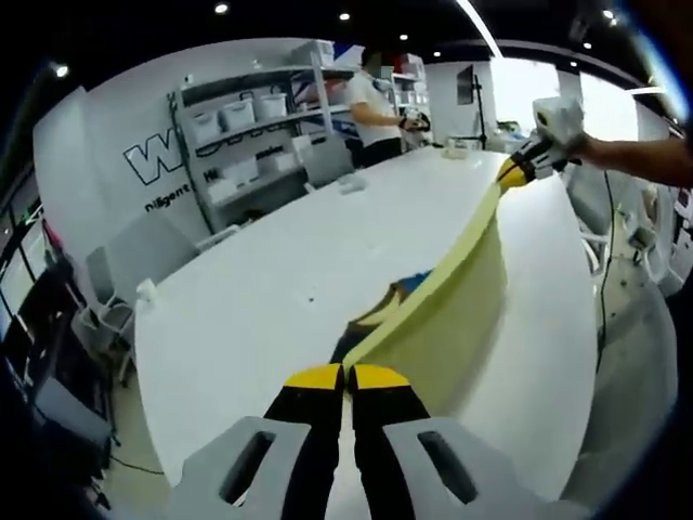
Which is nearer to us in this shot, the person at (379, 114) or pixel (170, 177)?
the person at (379, 114)

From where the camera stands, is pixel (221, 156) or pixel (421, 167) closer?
pixel (421, 167)

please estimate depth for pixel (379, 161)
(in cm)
158 centimetres

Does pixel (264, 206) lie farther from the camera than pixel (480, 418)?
yep

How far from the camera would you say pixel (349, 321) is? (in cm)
41 centimetres

